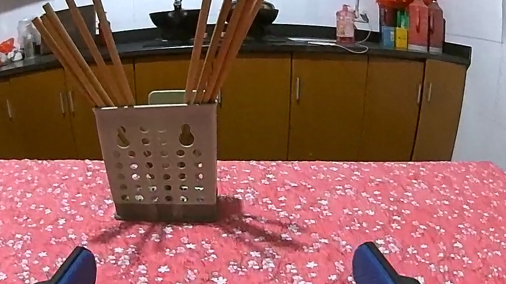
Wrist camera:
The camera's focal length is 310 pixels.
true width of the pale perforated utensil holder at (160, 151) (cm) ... 12.5
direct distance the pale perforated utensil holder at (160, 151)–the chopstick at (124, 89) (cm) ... 7.4
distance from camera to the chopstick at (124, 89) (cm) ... 29.9
